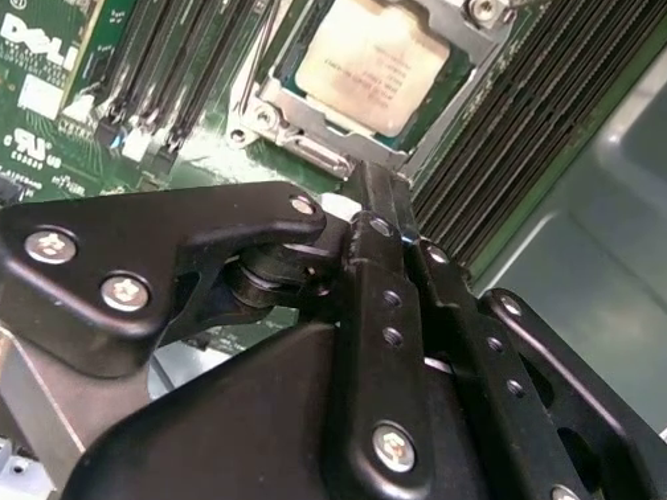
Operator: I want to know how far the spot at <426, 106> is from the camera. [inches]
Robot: I'd estimate 7.5 in.
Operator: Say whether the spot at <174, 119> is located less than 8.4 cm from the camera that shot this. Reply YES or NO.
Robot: NO
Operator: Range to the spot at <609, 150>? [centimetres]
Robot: 19.6 cm or so.
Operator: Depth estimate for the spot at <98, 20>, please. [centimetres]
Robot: I'd say 14.4 cm.
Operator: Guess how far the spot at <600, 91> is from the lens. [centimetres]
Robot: Estimated at 19.0 cm.
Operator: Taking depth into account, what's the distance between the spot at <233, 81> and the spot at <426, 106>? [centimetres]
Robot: ~7.1 cm
